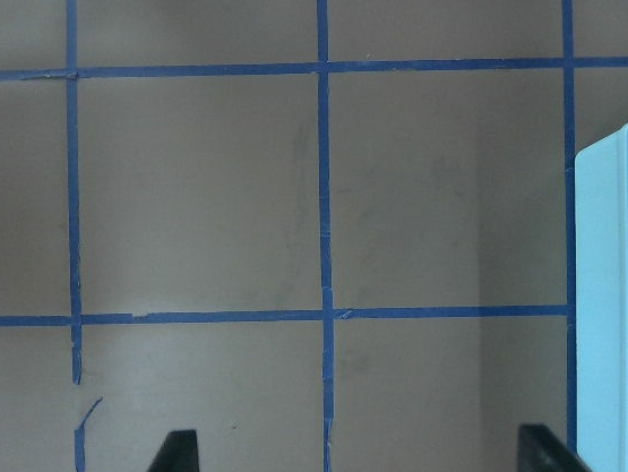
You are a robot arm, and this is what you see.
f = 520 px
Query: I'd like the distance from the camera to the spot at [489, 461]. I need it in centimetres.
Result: 51.1
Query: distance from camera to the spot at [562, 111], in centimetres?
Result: 50.6
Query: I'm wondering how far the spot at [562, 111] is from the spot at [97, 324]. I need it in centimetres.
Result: 49.9
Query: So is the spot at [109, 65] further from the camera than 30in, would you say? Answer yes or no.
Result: No.
